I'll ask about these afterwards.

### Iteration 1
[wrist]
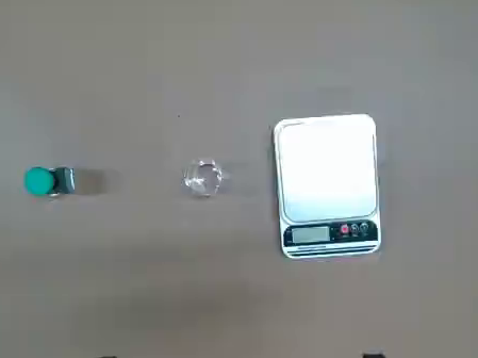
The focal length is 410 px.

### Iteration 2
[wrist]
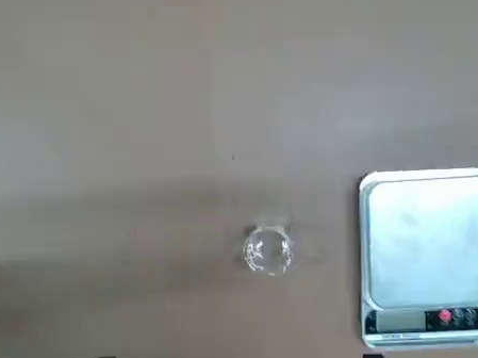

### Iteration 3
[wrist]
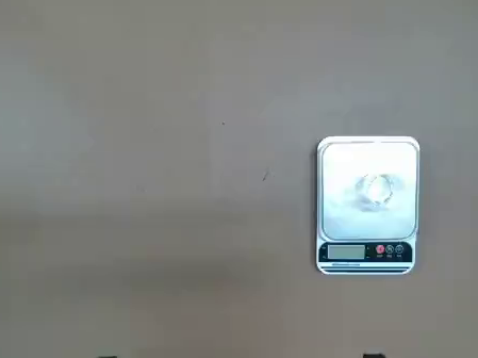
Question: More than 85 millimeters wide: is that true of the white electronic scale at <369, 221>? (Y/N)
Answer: Y

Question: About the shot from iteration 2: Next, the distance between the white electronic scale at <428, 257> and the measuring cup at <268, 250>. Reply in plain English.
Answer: I get 176 millimeters.

